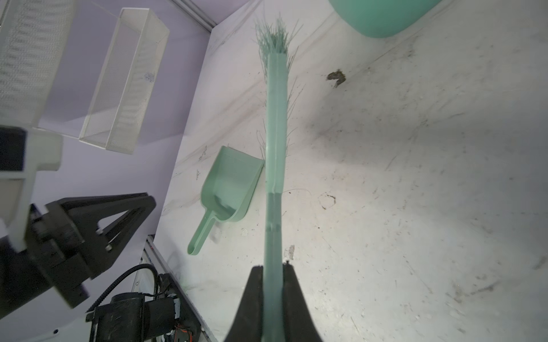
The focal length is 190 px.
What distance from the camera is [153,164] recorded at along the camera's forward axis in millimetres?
639

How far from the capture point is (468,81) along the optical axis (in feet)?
0.599

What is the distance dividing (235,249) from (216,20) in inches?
27.98

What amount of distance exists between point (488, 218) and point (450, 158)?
0.053 meters

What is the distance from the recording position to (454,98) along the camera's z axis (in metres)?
0.187

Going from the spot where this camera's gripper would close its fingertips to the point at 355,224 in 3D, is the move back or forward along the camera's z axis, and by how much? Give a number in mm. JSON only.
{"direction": "forward", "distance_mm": 128}

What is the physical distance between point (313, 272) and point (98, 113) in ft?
2.045

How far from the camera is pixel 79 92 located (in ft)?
1.602

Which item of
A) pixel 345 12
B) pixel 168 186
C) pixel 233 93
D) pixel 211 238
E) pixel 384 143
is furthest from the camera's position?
pixel 168 186

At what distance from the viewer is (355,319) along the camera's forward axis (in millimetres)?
201

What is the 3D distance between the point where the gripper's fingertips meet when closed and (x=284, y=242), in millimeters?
196

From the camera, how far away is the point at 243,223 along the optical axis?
0.349m

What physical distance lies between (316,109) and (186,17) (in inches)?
25.05

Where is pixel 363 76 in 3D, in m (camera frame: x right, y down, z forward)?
(0.124, -0.110, 0.256)

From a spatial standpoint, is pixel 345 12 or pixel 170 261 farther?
pixel 170 261

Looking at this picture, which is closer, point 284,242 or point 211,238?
point 284,242

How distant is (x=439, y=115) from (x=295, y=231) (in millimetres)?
206

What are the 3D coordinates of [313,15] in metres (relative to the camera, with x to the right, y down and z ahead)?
(0.077, -0.252, 0.346)

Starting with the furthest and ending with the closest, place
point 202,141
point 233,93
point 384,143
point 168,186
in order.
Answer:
point 168,186
point 202,141
point 233,93
point 384,143

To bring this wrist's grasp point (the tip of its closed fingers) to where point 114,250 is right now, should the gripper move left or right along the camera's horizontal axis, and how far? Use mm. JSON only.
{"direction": "left", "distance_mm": 167}

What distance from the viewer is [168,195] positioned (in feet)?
2.004

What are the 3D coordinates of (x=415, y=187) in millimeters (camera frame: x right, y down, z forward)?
(145, 21, 192)

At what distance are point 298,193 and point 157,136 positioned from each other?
55.8 centimetres

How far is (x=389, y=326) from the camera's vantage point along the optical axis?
0.182 m

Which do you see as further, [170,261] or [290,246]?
[170,261]

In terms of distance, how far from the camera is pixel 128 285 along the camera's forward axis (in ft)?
2.114

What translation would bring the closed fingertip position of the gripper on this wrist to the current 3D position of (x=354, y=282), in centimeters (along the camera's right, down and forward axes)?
(9.3, 6.8, 11.5)
